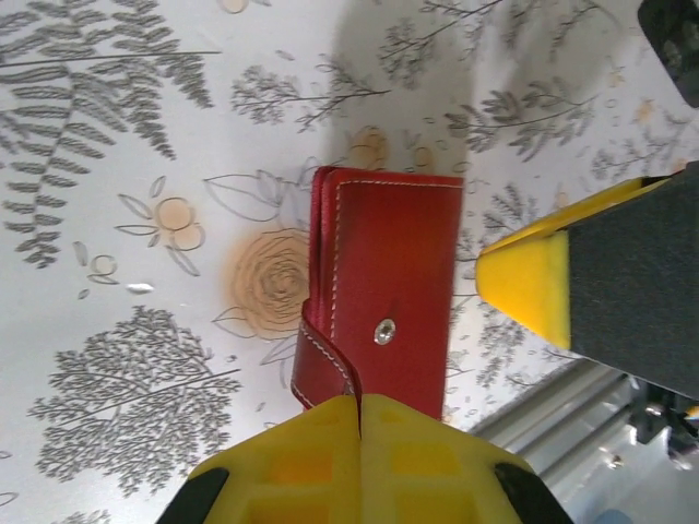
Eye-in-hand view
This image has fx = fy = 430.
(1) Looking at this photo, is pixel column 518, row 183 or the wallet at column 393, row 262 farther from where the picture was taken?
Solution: pixel column 518, row 183
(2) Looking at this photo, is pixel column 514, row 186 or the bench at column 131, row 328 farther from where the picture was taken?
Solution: pixel column 514, row 186
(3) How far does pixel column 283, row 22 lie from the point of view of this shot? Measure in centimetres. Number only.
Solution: 13.5
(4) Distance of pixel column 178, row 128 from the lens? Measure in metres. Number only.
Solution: 0.126
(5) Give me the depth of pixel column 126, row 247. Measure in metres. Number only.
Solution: 0.125
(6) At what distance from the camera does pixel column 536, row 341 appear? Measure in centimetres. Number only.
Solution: 24.1
